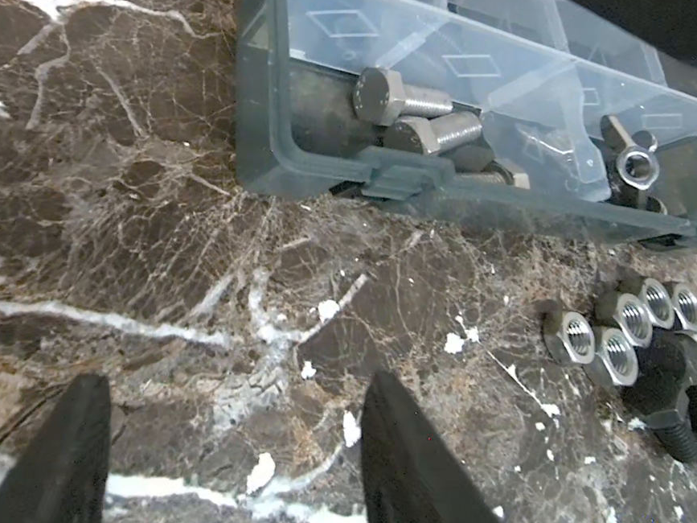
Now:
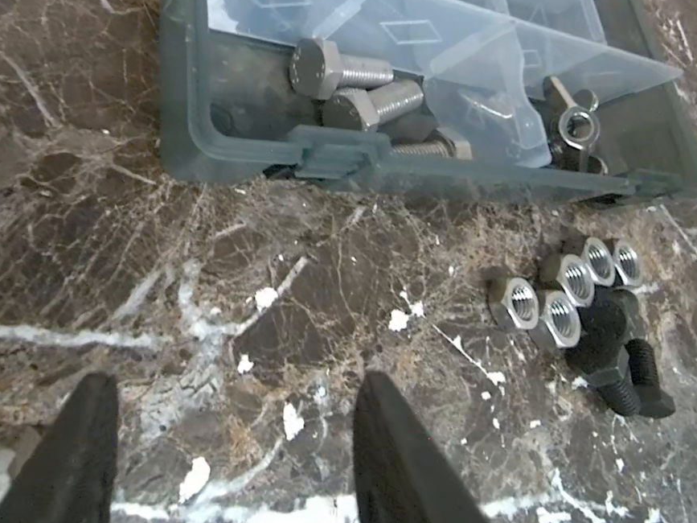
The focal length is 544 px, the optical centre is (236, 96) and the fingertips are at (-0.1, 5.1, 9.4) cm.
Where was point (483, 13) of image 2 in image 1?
[544, 50]
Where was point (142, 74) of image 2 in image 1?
[219, 93]
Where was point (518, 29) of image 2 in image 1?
[577, 67]
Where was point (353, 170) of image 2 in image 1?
[416, 192]
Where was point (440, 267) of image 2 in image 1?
[495, 295]
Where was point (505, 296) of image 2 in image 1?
[561, 329]
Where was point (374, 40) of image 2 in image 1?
[434, 72]
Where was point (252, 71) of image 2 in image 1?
[317, 96]
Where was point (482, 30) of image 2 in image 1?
[542, 67]
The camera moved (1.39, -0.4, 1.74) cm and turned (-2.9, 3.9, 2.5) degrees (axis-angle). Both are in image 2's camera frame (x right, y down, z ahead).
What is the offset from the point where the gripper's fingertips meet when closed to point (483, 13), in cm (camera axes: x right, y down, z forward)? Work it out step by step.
Match in image 1: (544, 50)
Lens distortion: small, but non-square pixels can throw off triangulation
Depth ≈ 23.3 cm
Right of the camera ≈ 10.6 cm
Down from the camera ≈ -3.3 cm
From the fingertips = (right, down, depth) − fingertips = (10.6, -3.3, 23.3) − (-0.1, 5.1, 9.4) = (10.7, -8.4, 13.9) cm
Between the fingers? no
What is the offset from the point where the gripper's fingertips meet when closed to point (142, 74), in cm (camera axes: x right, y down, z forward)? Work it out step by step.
Match in image 1: (219, 93)
Lens distortion: small
With the camera's turn undone = (219, 93) rotated by (2.9, -3.9, -2.5) degrees = (181, 67)
Disparity in x = 181 − 142 = 39 px
Pixels from centre = 181 − 236 = -55 px
Depth = (focal length × move right − pixels from centre × move ahead) / disparity = (544 × 1.39 − (-55) × 1.74) / 39 = (756.16 − (-95.7)) / 39 = 851.86 / 39 = 21.8 cm
Right of the camera = (x − centre x) × depth / focal length = (142 − 236) × 21.8 / 544 = -3.8 cm
Down from the camera = (y − centre y) × depth / focal length = (74 − 96) × 21.8 / 544 = -0.9 cm
From the fingertips = (right, down, depth) − fingertips = (-3.8, -0.9, 21.8) − (-0.1, 5.1, 9.4) = (-3.7, -6.0, 12.4) cm
Between the fingers? no
